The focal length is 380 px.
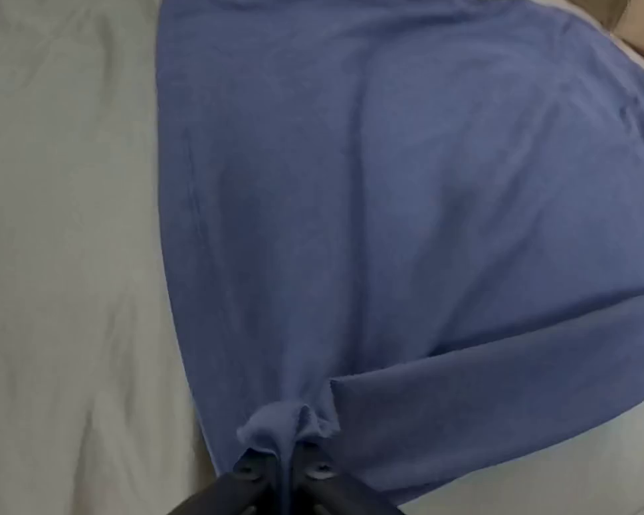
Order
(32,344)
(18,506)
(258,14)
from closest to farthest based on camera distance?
(18,506) → (32,344) → (258,14)

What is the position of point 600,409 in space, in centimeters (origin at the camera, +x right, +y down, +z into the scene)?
(14.3, 7.1, 14.8)

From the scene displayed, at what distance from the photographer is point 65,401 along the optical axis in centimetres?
12.2

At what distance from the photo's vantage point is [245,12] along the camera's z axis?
300 mm

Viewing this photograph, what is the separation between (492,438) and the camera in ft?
0.454

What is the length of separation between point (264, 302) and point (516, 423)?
123 millimetres

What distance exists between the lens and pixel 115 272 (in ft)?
0.508

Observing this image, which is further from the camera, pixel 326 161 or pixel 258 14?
pixel 258 14

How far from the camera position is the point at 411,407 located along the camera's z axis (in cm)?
13.8

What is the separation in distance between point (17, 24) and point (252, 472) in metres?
0.550

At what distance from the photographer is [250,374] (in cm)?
13.9

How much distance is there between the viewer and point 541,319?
0.547 ft

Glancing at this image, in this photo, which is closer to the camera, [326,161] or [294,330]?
[294,330]

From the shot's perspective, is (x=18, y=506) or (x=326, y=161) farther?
(x=326, y=161)

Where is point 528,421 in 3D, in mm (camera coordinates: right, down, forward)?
(94, 70, 142)

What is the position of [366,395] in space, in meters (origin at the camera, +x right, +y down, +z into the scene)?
(0.018, 0.052, 0.137)

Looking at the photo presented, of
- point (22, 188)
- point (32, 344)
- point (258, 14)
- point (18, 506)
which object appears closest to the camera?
point (18, 506)

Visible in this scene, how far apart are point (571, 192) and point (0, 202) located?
1.179 feet

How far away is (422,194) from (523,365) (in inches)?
3.90

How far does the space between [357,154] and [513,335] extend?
0.123 metres

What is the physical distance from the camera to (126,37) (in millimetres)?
269

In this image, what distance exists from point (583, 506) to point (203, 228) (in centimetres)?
22.5

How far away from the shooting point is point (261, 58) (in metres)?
0.254
